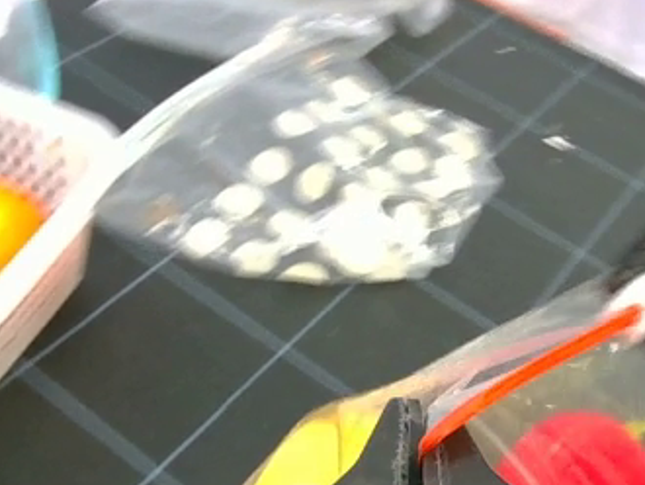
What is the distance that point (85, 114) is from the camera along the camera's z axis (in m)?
0.64

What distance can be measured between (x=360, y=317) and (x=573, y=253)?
17.4 centimetres

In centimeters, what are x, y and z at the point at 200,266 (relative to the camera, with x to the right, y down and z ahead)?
(-8.0, 1.7, 53.5)

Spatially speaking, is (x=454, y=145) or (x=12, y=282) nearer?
(x=12, y=282)

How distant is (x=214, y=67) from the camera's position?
2.228 feet

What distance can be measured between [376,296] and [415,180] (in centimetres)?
10.7

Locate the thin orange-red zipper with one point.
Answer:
(526,370)

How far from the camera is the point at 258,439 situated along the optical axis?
448 mm

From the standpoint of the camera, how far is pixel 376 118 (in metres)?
0.63

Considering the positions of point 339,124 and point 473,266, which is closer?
point 473,266

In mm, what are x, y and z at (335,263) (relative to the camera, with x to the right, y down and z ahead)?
(9, 14, 525)

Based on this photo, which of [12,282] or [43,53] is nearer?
[12,282]

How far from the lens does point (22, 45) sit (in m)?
0.61

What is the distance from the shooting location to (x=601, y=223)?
1.908 feet

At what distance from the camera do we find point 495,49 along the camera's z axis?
731mm

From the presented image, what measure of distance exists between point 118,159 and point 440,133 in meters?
0.27

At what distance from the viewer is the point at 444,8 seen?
2.303ft

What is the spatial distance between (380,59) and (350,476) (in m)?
0.64
